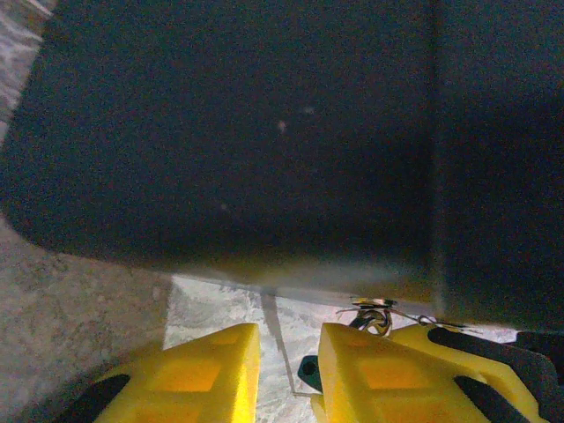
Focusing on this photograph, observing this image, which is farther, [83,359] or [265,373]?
[265,373]

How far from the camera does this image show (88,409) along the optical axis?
55mm

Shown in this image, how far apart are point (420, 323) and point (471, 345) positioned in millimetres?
17

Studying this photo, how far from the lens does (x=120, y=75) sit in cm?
5.3

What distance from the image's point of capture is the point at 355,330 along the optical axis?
8.3 centimetres

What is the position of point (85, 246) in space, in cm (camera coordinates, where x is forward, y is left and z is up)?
(6.1, 3.6, -0.6)

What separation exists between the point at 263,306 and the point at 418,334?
5.6 centimetres

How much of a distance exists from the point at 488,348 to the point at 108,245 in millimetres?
118

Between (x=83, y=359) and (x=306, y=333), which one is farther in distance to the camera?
(x=306, y=333)

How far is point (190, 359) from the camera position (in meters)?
0.071

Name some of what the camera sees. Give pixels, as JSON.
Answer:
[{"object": "hasp", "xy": [374, 313]}]

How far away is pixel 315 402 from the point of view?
12.1 cm

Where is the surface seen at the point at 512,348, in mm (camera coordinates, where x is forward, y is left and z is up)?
(112, -74, -45)

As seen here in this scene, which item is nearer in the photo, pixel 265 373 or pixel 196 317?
pixel 196 317

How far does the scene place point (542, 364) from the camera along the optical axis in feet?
0.353

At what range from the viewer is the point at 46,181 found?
0.055 meters

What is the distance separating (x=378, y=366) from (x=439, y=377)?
0.039ft

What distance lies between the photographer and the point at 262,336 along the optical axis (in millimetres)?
131
